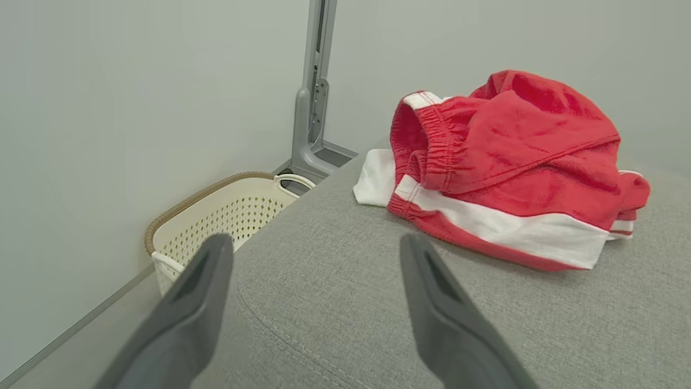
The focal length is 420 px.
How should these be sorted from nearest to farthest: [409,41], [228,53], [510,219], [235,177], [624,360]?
[624,360] < [510,219] < [228,53] < [235,177] < [409,41]

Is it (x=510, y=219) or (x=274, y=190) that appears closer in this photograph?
(x=510, y=219)

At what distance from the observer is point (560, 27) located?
0.800m

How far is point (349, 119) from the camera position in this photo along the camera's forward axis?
107.7 cm

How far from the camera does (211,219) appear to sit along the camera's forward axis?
2.404 ft

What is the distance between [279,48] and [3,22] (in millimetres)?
518

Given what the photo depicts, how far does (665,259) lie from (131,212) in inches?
23.79

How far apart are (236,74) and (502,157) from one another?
0.523 meters

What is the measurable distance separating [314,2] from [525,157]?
71.2 centimetres

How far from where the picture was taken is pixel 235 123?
75.7 cm

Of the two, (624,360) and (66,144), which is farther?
(66,144)

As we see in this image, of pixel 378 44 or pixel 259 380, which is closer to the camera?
pixel 259 380

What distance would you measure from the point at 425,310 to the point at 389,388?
0.192m

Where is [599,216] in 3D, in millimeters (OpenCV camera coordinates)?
(173, 15, 301)

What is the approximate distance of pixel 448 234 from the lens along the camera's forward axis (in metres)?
0.329

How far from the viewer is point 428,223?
340 millimetres

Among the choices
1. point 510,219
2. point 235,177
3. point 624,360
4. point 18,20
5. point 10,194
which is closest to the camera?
point 624,360

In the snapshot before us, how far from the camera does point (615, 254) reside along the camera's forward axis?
1.152 feet

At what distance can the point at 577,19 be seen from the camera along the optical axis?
2.574 feet

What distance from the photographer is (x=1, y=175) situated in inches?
15.43

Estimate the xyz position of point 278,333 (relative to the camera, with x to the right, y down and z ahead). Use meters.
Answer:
(-0.045, 0.096, 0.281)

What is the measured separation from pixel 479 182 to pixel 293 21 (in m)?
0.640

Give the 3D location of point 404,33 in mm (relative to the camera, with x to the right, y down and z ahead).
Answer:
(124, -339, 931)
